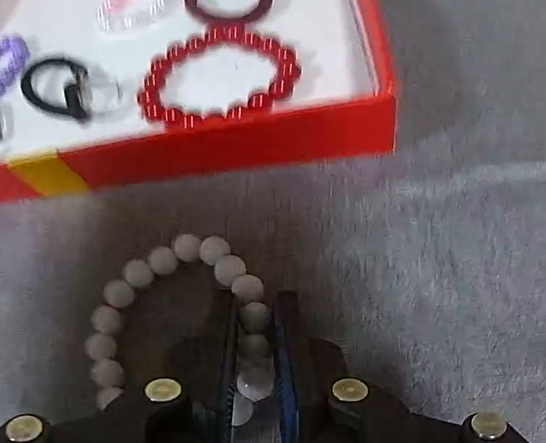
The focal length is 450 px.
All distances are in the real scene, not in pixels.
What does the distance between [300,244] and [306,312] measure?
0.023m

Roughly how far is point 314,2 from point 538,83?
11.2 centimetres

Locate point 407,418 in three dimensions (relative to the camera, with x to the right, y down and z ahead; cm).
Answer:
(2.5, 3.7, 7.5)

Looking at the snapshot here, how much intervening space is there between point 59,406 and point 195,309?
0.060 meters

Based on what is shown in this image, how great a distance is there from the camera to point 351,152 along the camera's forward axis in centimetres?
15.5

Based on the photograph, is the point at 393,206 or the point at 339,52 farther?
the point at 339,52

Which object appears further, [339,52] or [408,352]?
[339,52]

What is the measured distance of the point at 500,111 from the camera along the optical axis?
15.9 cm

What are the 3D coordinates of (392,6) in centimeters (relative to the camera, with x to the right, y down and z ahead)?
(6.0, -10.4, 19.9)

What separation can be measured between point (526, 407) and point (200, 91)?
167 mm

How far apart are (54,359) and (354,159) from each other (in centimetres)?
12.8

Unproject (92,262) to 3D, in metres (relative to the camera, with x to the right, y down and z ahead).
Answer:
(-0.066, 0.016, 0.157)

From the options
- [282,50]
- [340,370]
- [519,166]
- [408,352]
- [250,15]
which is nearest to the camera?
[340,370]

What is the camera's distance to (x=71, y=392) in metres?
0.135

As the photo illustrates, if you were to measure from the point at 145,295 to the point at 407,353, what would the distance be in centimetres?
8.6

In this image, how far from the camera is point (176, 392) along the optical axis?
80 millimetres

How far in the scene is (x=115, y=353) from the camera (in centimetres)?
13.8

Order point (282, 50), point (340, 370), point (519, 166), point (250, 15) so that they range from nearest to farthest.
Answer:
point (340, 370) < point (519, 166) < point (282, 50) < point (250, 15)

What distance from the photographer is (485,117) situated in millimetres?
159

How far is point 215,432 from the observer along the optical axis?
0.075 metres

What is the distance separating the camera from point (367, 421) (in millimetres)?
76

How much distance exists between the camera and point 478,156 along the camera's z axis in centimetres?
15.1

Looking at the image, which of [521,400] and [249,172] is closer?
[521,400]
